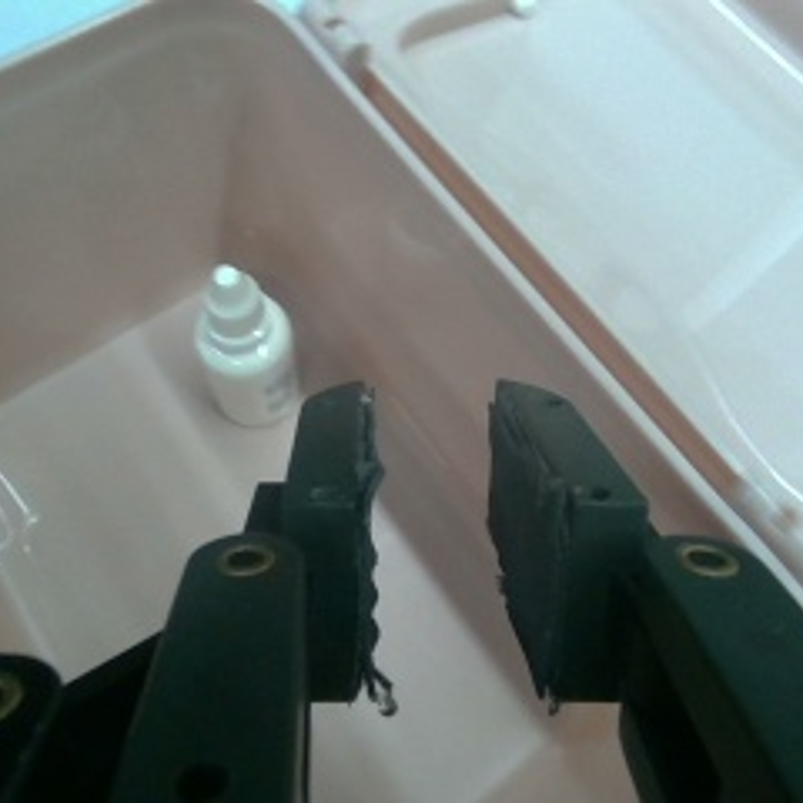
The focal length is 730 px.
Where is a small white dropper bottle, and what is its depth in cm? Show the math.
Location: (242, 352)
Edges: (198, 350), (292, 341)
Apparent size = sqrt((292 - 198)^2 + (350 - 341)^2) = 94 px
True size ≈ 2.9 cm
Depth = focal length * true size / apparent size = 730 * 2.9 / 94 = 22.5 cm
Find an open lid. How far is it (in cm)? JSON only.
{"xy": [734, 252], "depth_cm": 21.0}
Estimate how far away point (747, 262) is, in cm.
20.9
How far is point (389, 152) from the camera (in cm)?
17.3
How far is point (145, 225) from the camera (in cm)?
24.0
